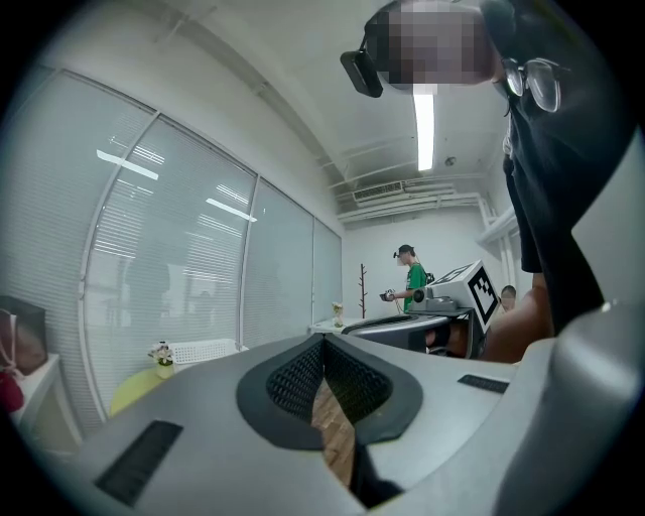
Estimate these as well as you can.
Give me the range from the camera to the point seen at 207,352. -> 0.63 m
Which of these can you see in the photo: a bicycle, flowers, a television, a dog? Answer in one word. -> Flowers
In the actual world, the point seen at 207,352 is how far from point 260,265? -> 0.85 m
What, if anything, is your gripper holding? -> My gripper doesn't appear to be holding anything.
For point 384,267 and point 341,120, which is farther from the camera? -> point 384,267
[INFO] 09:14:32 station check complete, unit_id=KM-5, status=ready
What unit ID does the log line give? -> The log line gives the unit ID as KM-5.
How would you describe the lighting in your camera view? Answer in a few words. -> Bright indoor lighting
